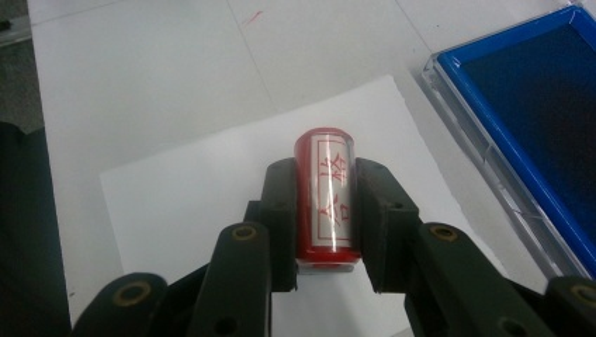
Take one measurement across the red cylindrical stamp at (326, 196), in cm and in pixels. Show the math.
Actual size ≈ 4.3 cm
Edges: (326, 128), (328, 270)
Apparent size = √((328 − 326)² + (270 − 128)²) = 142 px
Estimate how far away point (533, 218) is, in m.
0.127
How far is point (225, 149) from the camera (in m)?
0.144
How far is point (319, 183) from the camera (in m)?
0.090
